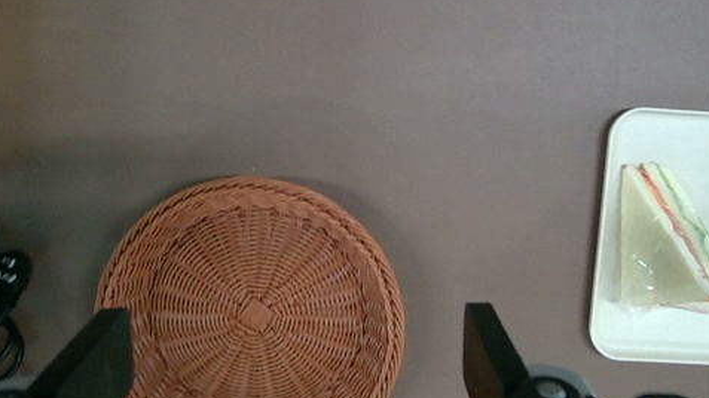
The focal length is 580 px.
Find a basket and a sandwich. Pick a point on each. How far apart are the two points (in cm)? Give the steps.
Basket: pixel (251, 317), depth: about 58.1 cm
Sandwich: pixel (669, 244), depth: about 55.7 cm
Gap across the image: about 41.8 cm
Depth gap = 58.1 - 55.7 = 2.4 cm
Total distance = sqrt(gap across the image^2 + depth gap^2) = sqrt(41.8^2 + 2.4^2) = 41.9 cm
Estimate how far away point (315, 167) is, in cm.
58.4
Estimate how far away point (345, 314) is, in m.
0.583
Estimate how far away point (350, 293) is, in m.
0.580
